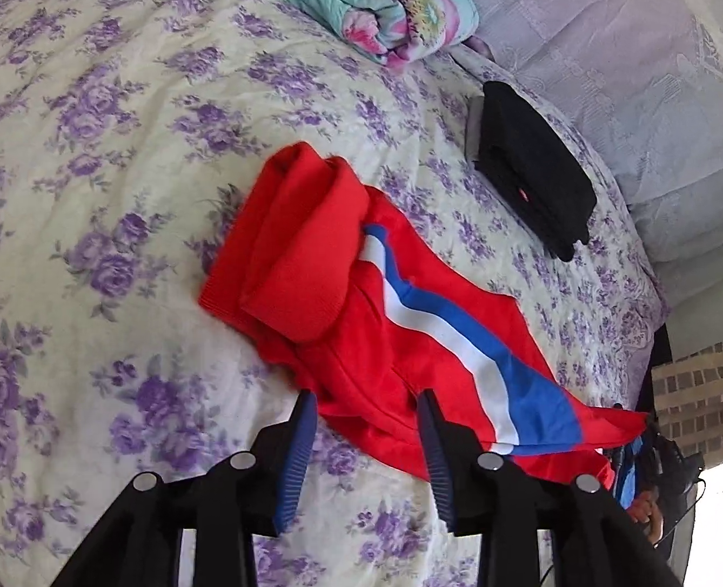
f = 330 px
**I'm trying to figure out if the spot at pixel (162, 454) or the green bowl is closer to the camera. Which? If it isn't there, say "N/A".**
N/A

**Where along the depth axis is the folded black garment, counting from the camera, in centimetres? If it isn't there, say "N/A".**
Approximately 38.5 cm.

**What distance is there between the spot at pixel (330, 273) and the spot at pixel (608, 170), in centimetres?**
Approximately 81.4 cm.

